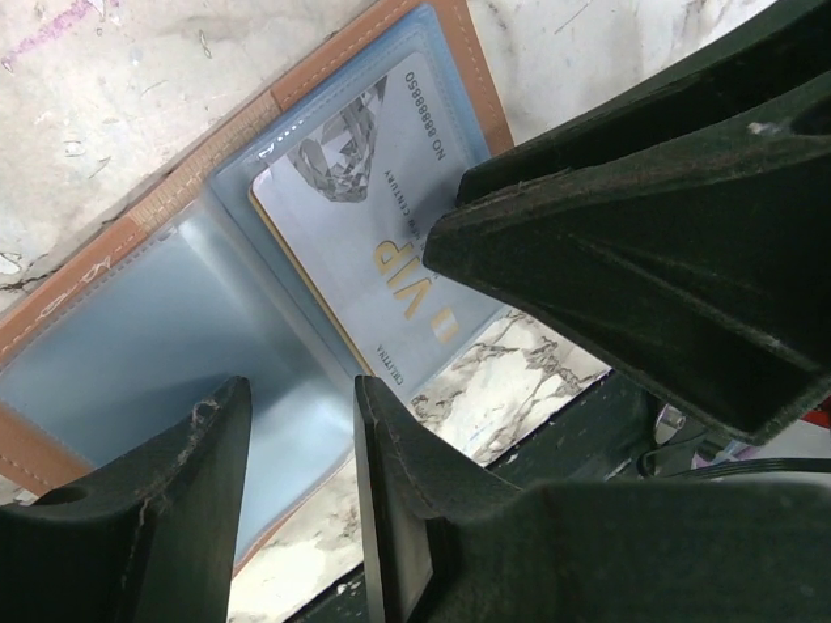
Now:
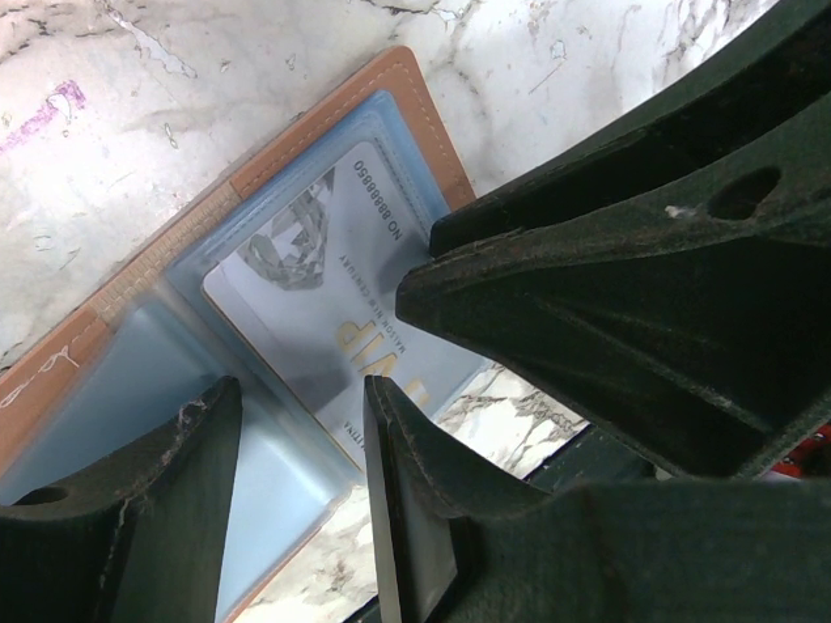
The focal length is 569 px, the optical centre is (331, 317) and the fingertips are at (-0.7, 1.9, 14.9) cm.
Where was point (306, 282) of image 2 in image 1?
[351, 194]
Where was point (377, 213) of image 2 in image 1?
[423, 130]
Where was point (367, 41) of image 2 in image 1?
out of view
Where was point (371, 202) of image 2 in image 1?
[418, 117]
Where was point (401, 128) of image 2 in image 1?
[442, 47]
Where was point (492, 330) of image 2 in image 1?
[525, 277]
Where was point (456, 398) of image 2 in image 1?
[471, 345]
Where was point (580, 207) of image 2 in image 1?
[631, 148]
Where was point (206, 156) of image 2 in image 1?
[239, 69]
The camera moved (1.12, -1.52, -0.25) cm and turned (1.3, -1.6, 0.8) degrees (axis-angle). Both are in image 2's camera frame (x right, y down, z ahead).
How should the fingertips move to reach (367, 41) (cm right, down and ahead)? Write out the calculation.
Same point in image 1: out of view, so can't triangulate
Depth ~ 14.5 cm
Right of the camera = (x - centre x) * depth / focal length = (367 - 331) * 14.5 / 569 = 0.9 cm
Down from the camera = (y - centre y) * depth / focal length = (41 - 317) * 14.5 / 569 = -7.0 cm
Offset = (right, down, depth) - fingertips = (0.9, -7.0, 14.5) - (-0.7, 1.9, 14.9) = (1.6, -8.9, -0.4) cm
If I closed now, would that point be between the fingertips? no
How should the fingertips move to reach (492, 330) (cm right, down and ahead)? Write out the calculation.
Same point in image 1: (525, 277)
Lens distortion: small
Corrected for the turn = (525, 277) rotated by (-1.3, 1.6, -0.8) degrees = (542, 287)
Shift in x = 542 - 492 = 50 px
Pixels from centre = 542 - 331 = 211 px
Depth = (focal length * move right - pixels from centre * move ahead) / shift = (569 * 1.12 - 211 * (-0.25)) / 50 = (637.28 - (-52.75)) / 50 = 690.03 / 50 = 13.8 cm
Right of the camera = (x - centre x) * depth / focal length = (492 - 331) * 13.8 / 569 = 3.9 cm
Down from the camera = (y - centre y) * depth / focal length = (330 - 317) * 13.8 / 569 = 0.3 cm
Offset = (right, down, depth) - fingertips = (3.9, 0.3, 13.8) - (-0.7, 1.9, 14.9) = (4.6, -1.6, -1.1) cm
If I closed now, would that point be between the fingertips? no
